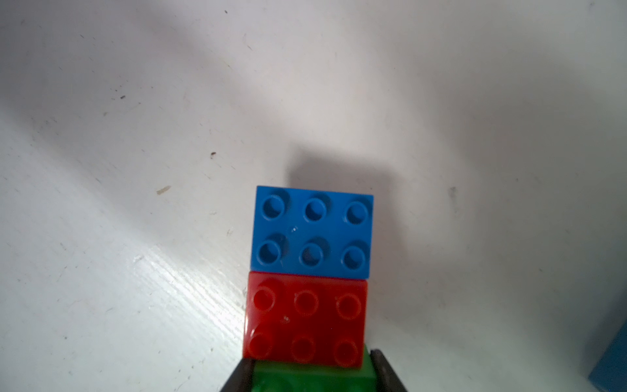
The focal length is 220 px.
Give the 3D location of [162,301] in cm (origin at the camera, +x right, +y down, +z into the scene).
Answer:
(-8.2, 5.3, 11.9)

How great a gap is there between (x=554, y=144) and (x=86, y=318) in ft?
0.870

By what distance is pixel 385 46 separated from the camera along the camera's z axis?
0.108 m

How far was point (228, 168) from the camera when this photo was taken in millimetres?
111

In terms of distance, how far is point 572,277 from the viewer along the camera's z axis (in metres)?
0.125

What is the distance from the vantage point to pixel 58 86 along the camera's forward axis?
105mm

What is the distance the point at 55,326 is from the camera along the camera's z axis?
0.119 m

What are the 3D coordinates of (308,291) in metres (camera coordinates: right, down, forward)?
(-0.002, 0.030, 0.074)

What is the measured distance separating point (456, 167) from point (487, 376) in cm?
11.9

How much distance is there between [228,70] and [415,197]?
4.40 inches

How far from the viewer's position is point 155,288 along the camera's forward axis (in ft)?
0.387

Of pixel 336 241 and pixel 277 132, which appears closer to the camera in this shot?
pixel 336 241

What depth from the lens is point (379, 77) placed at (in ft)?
0.359

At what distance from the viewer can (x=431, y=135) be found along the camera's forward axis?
0.373ft

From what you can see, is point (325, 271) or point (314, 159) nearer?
point (325, 271)

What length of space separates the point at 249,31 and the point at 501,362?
8.62 inches

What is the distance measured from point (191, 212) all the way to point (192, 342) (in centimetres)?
6.9

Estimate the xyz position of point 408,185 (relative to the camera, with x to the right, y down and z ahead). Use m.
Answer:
(0.050, -0.005, 0.116)

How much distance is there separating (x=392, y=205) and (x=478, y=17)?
0.314 feet

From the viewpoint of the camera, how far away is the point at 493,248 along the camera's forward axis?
0.122 meters

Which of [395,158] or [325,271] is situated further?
[395,158]
